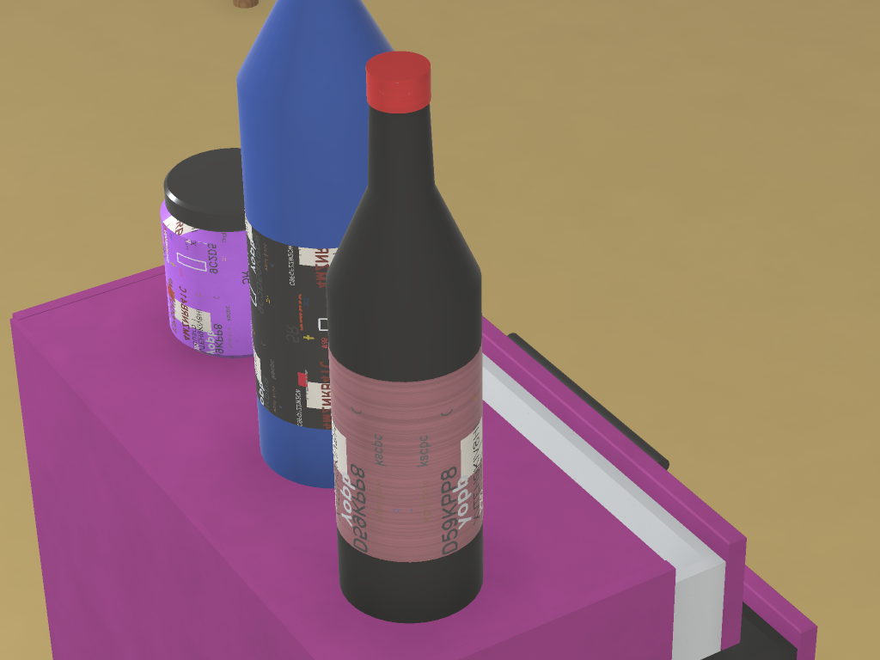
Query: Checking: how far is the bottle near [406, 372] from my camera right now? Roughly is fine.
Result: It's about 1.2 metres away.
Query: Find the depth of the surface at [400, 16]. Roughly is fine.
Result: Somewhere near 2.7 metres.
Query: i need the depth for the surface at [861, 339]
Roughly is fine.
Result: The depth is 2.2 metres.
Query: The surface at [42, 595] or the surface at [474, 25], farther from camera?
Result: The surface at [474, 25] lies farther out.
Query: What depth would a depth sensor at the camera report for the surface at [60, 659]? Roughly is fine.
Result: It's roughly 1.7 metres from the lens.
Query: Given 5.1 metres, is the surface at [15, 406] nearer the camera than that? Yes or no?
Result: Yes.
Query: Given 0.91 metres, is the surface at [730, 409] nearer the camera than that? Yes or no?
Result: No.
